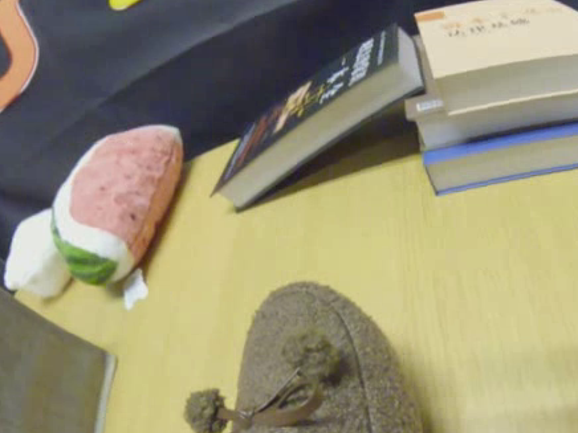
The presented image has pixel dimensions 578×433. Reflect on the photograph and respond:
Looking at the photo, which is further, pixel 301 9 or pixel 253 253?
pixel 301 9

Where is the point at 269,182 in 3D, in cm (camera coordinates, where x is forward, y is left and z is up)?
(46.5, 2.2, 4.3)

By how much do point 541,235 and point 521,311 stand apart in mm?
79

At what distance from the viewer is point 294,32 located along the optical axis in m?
0.661

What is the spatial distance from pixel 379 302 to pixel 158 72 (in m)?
0.666

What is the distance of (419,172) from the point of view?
0.398 metres

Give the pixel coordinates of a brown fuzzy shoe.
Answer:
[322,408]

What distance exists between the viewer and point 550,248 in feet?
0.842

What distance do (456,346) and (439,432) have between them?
0.212 ft

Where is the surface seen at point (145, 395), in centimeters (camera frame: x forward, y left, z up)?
(35.1, 14.5, -17.5)

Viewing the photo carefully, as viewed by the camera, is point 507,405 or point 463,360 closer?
point 507,405

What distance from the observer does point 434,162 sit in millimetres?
341

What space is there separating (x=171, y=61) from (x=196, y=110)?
0.414 ft

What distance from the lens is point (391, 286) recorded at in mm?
300

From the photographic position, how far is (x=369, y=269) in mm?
327

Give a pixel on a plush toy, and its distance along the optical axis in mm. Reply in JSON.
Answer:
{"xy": [105, 203], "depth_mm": 506}

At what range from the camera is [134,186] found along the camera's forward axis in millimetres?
544

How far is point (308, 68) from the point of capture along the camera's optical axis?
2.303 ft

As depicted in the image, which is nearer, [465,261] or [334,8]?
[465,261]
